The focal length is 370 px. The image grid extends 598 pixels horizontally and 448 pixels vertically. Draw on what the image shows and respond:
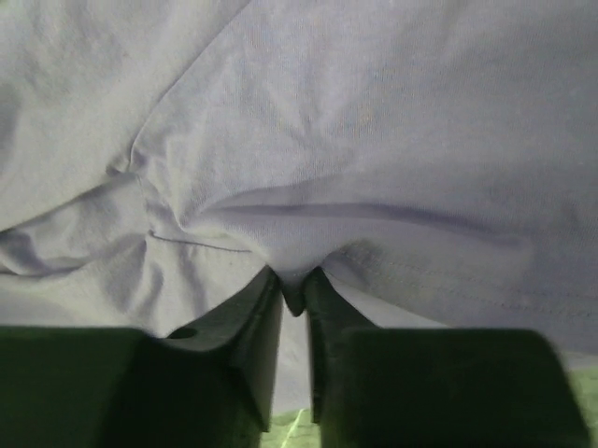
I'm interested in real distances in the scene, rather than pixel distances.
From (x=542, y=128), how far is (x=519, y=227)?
3.6 centimetres

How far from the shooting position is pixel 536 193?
0.133m

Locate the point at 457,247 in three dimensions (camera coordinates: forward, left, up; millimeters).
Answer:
(141, -58, -10)

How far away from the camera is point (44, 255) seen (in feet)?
0.618

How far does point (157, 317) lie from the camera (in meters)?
0.185

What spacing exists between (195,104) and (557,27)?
129 millimetres

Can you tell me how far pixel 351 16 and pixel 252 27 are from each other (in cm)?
3.6

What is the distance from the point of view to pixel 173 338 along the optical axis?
0.235 ft

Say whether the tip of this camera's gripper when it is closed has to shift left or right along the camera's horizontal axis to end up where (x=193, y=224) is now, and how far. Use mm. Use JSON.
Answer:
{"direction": "left", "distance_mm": 44}

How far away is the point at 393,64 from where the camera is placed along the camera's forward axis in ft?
0.421

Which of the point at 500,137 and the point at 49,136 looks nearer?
the point at 500,137

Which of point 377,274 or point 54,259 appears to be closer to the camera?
point 377,274

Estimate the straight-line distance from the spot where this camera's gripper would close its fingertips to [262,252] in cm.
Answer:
1.4

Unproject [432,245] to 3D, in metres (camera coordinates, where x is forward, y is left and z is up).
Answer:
(0.143, -0.049, -0.009)

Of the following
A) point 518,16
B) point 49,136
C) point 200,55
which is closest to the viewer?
point 518,16

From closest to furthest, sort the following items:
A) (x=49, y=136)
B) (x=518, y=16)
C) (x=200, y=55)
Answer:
1. (x=518, y=16)
2. (x=200, y=55)
3. (x=49, y=136)

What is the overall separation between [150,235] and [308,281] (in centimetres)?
9.3

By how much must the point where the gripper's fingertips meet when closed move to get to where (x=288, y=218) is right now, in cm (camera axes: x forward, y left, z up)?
(0.1, 0.2, 2.0)

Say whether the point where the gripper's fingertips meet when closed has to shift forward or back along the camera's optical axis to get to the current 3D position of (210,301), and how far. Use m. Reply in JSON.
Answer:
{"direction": "forward", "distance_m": 0.028}

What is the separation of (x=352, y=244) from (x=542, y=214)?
2.79 inches

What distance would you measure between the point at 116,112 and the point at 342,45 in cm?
9.9

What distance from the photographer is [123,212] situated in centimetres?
17.6

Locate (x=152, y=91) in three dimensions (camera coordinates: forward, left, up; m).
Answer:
(0.149, 0.063, 0.053)

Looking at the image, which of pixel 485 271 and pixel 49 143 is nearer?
pixel 485 271

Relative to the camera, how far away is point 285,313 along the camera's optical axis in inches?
6.81

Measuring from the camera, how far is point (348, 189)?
0.147 m

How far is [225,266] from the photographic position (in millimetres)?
170
